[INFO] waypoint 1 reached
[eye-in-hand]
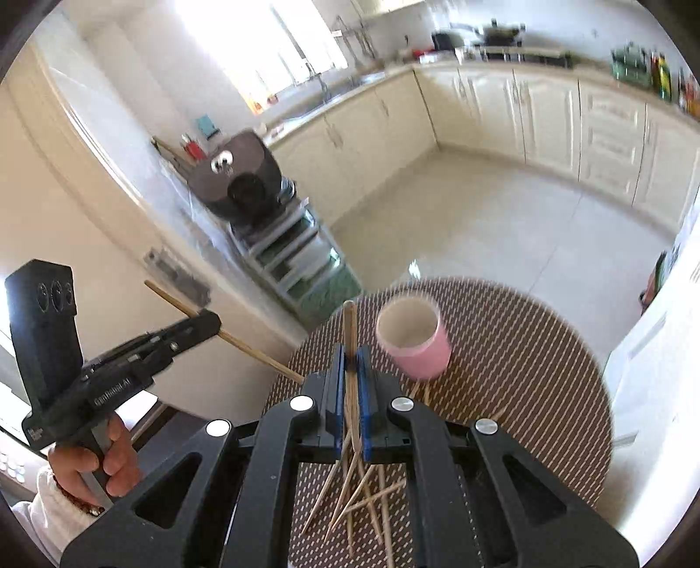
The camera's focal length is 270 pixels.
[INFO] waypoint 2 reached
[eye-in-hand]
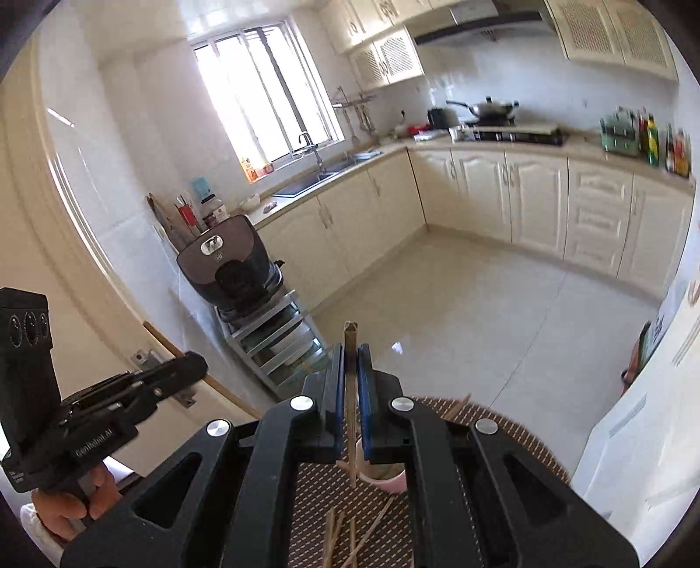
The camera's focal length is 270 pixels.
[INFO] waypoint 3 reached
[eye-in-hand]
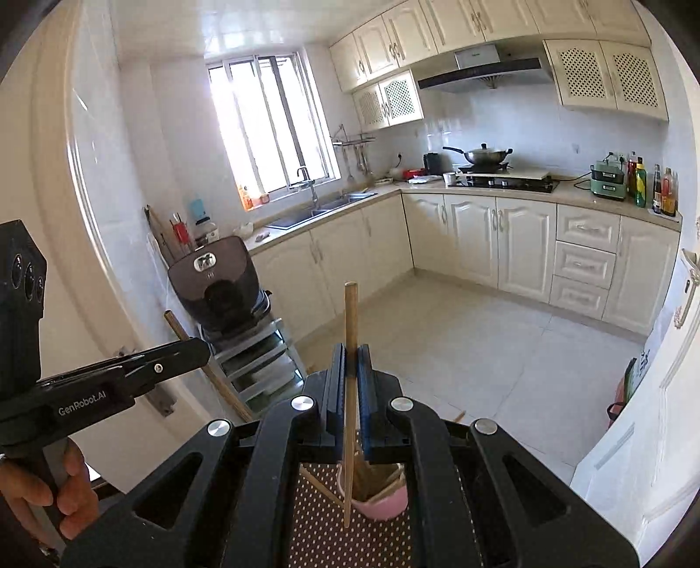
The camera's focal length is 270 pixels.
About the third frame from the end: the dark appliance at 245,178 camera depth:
737 mm.
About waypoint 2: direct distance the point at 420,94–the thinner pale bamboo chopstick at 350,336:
2587 mm.
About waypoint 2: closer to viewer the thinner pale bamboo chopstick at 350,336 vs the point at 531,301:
The thinner pale bamboo chopstick at 350,336.
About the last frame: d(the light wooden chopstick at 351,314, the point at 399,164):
2786 mm.
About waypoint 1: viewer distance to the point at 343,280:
1184 mm.
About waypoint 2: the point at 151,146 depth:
1282 mm.
